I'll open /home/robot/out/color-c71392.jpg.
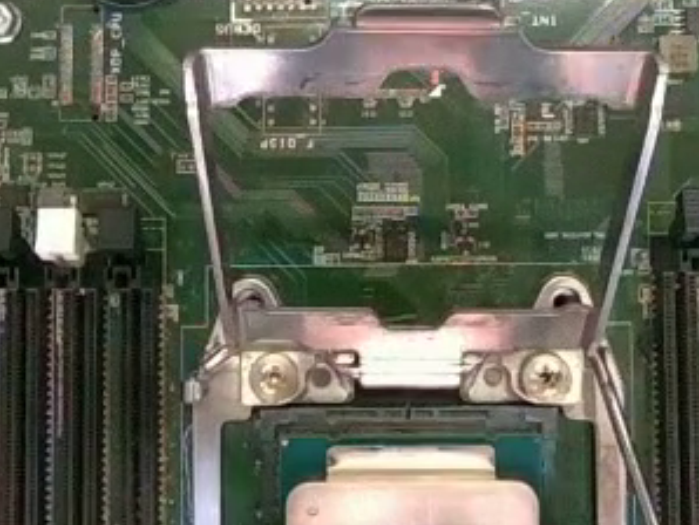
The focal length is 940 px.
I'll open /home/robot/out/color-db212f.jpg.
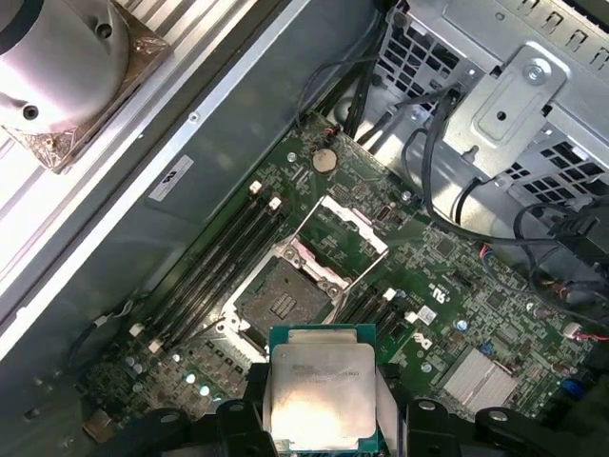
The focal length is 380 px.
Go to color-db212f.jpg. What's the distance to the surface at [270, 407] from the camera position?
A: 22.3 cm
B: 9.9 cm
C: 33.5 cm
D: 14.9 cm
D
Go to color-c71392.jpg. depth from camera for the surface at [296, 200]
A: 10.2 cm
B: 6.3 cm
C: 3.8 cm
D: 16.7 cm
D
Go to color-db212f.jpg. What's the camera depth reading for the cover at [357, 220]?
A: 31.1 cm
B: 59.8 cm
A
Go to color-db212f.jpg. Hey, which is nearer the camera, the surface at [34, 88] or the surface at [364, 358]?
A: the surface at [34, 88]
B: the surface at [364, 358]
B
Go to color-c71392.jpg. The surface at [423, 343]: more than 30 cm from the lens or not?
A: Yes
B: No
B
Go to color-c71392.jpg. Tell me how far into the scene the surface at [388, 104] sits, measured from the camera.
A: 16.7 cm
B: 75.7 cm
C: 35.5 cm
A
